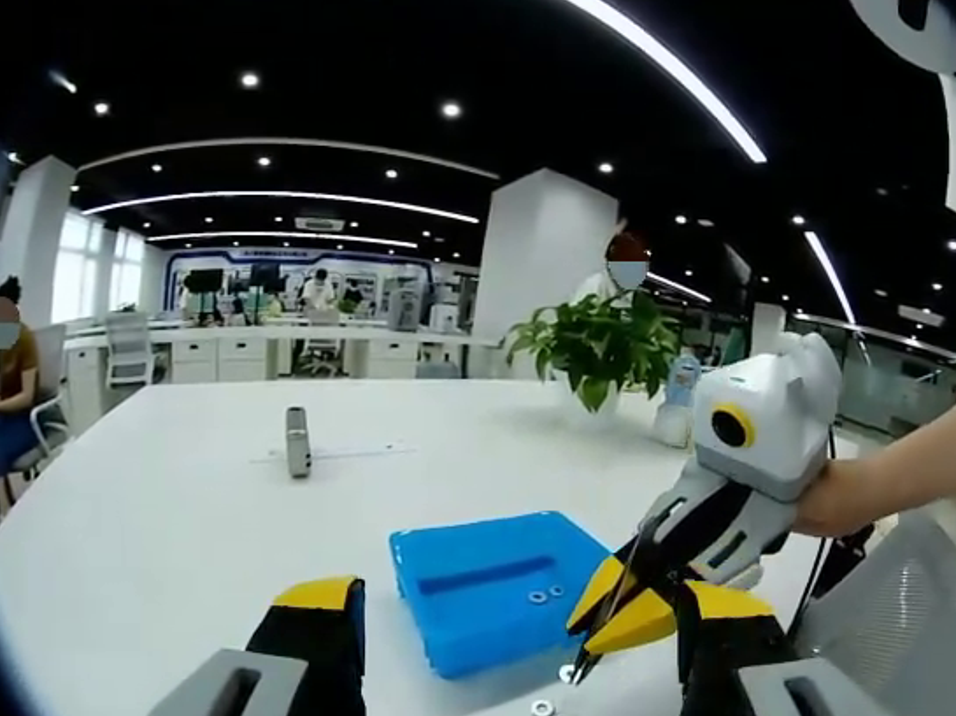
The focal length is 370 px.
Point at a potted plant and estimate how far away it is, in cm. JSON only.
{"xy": [607, 344], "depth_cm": 70.9}
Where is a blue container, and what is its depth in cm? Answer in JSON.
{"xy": [467, 579], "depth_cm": 30.0}
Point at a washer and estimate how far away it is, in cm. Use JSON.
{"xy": [542, 711], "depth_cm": 17.8}
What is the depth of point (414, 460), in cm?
54.9
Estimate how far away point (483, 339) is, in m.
3.112
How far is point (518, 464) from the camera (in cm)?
59.8
